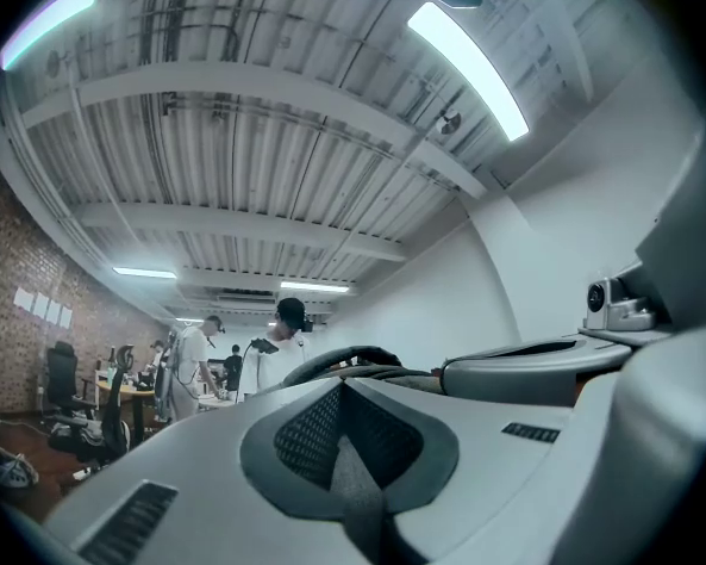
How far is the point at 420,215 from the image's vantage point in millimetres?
2592

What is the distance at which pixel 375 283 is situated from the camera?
3.702 meters

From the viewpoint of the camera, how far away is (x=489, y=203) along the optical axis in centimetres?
179.9

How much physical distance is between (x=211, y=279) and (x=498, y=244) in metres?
4.533

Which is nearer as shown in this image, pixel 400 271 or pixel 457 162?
pixel 457 162

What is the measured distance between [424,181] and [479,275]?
4.588ft

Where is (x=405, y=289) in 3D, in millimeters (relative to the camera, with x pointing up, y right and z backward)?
(-114, 922, -3096)

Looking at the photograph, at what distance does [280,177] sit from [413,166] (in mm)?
1503

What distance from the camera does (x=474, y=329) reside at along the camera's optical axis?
2090 millimetres

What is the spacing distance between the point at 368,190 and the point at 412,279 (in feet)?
5.383

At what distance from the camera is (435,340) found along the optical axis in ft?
8.357

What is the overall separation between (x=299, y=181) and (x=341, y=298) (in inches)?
133.14

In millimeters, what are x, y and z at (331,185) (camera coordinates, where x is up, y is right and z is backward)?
(1128, -243, -1927)

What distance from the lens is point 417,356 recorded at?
2.761 metres

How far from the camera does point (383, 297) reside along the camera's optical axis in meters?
3.496

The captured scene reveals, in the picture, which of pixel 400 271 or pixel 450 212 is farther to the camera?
pixel 400 271

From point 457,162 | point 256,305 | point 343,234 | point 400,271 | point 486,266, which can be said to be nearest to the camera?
point 457,162

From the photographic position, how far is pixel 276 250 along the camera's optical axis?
111.82 inches

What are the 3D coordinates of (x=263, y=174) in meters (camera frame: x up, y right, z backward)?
(1.155, -0.942, -1.624)

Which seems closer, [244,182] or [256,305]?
[244,182]

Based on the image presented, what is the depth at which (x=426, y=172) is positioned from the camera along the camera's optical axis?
6.248ft

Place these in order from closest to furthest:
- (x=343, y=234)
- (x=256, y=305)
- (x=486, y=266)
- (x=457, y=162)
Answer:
1. (x=457, y=162)
2. (x=486, y=266)
3. (x=343, y=234)
4. (x=256, y=305)

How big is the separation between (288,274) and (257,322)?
1.929m
